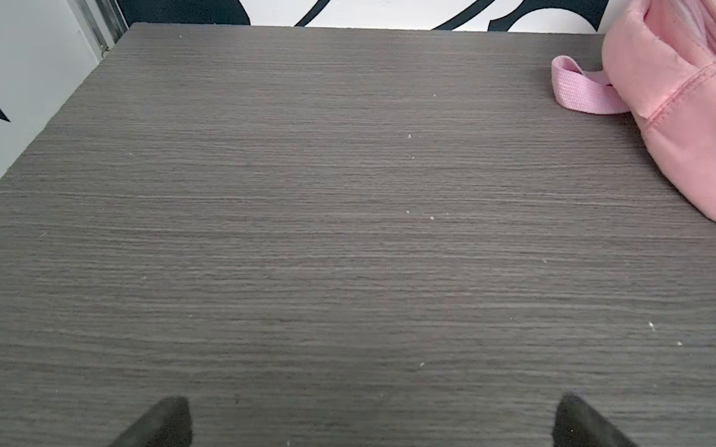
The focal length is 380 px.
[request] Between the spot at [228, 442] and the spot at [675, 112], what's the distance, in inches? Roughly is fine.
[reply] 12
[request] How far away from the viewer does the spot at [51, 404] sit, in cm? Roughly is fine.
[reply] 17
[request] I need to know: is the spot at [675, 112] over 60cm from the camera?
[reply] No
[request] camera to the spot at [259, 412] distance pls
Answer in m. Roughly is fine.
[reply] 0.17
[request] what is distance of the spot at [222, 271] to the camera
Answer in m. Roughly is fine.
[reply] 0.21
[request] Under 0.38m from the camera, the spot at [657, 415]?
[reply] Yes
